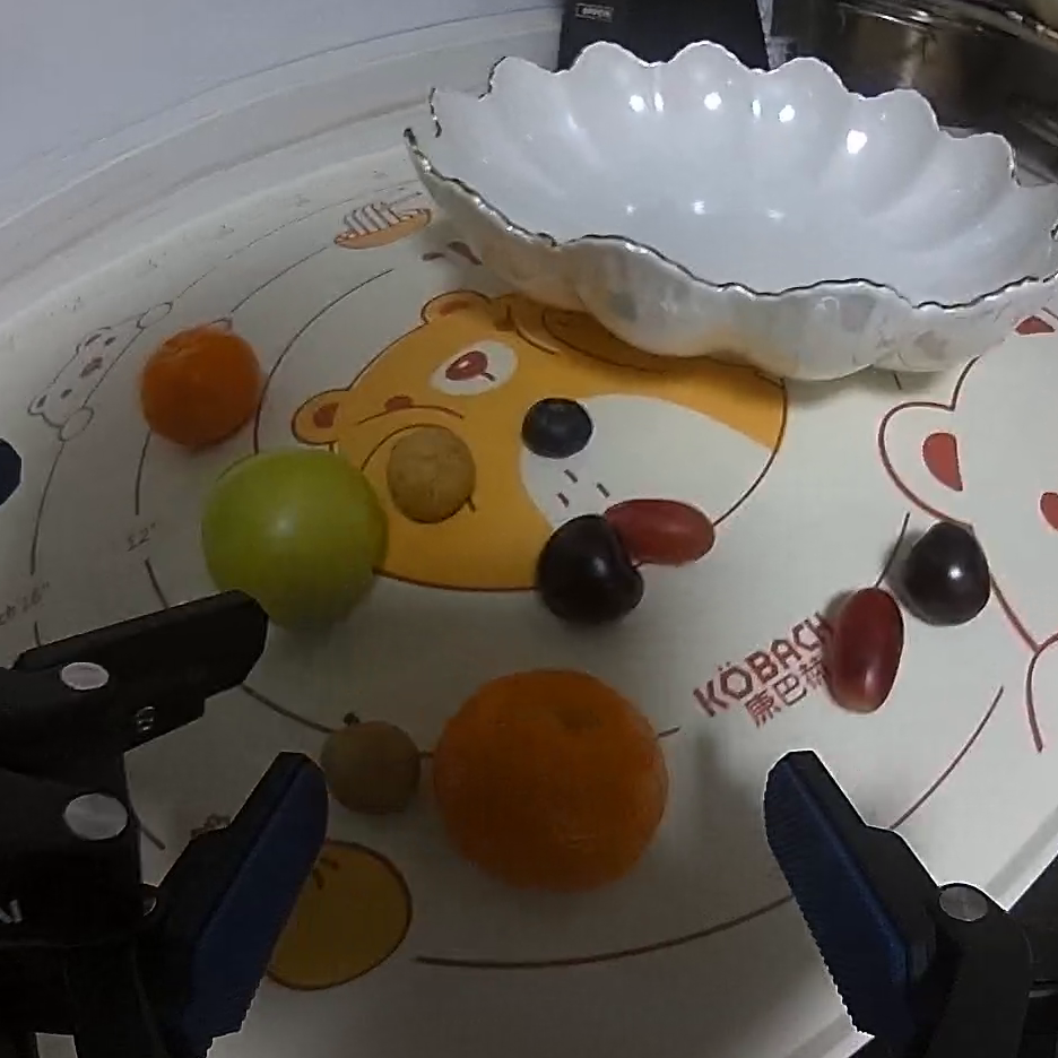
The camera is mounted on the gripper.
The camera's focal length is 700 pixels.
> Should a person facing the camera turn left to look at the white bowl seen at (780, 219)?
yes
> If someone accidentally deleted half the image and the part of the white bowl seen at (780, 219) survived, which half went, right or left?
left
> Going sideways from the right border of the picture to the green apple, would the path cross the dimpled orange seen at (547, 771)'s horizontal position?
yes
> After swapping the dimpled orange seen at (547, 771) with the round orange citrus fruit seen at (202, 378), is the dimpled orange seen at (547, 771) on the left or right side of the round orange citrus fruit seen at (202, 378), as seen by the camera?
left
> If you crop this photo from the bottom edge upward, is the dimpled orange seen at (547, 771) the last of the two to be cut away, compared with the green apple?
no
